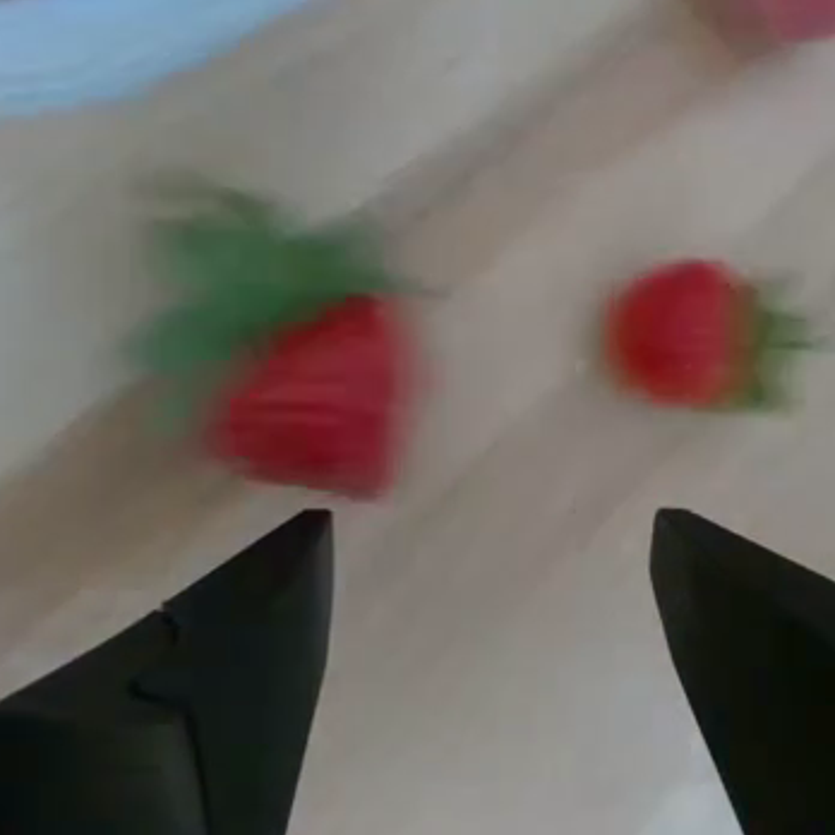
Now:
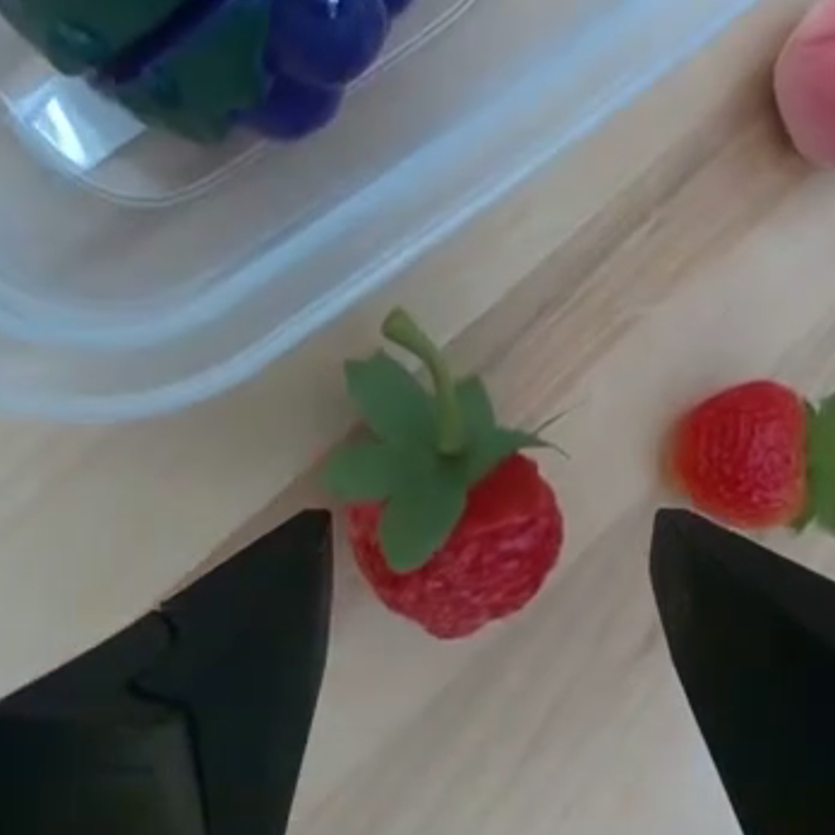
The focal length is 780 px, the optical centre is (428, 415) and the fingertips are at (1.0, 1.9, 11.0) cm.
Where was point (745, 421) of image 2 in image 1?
[681, 300]
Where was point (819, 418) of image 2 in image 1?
[759, 300]
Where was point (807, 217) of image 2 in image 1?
[752, 102]
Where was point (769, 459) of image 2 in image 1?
[705, 339]
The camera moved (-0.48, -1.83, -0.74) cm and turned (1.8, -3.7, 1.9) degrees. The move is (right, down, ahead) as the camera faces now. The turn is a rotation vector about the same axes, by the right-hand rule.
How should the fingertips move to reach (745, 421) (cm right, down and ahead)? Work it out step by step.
Match in image 1: (681, 300)
Lens distortion: small
Without the rotation = (681, 300) rotated by (-1.8, 3.7, -1.9) degrees = (733, 313)
Shift in y = 313 − 421 = -108 px
Pixels from centre = 313 − 415 = -102 px
Depth = (focal length × move down − pixels from centre × move ahead) ÷ shift = (780 × (-1.83) − (-102) × (-0.74)) ÷ (-108) = (-1427.4 − 75.48) ÷ (-108) = -1502.88 ÷ (-108) = 13.9 cm
Right of the camera = (x − centre x) × depth ÷ focal length = (745 − 428) × 13.9 ÷ 780 = 5.6 cm
Down from the camera = (y − centre y) × depth ÷ focal length = (421 − 415) × 13.9 ÷ 780 = 0.1 cm
Offset = (right, down, depth) − fingertips = (5.6, 0.1, 13.9) − (1.0, 1.9, 11.0) = (4.6, -1.8, 2.9) cm
If I closed now, would that point be between the fingertips? no
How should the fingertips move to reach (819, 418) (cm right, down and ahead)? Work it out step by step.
Match in image 1: (759, 300)
Lens distortion: small
Without the rotation = (759, 300) rotated by (-1.8, 3.7, -1.9) degrees = (815, 310)
Shift in y = 310 − 418 = -108 px
Pixels from centre = 310 − 415 = -105 px
Depth = (focal length × move down − pixels from centre × move ahead) ÷ shift = (780 × (-1.83) − (-105) × (-0.74)) ÷ (-108) = (-1427.4 − 77.7) ÷ (-108) = -1505.1 ÷ (-108) = 13.9 cm
Right of the camera = (x − centre x) × depth ÷ focal length = (819 − 428) × 13.9 ÷ 780 = 7.0 cm
Down from the camera = (y − centre y) × depth ÷ focal length = (418 − 415) × 13.9 ÷ 780 = 0.1 cm
Offset = (right, down, depth) − fingertips = (7.0, 0.1, 13.9) − (1.0, 1.9, 11.0) = (6.0, -1.8, 2.9) cm
If I closed now, would that point be between the fingertips? no
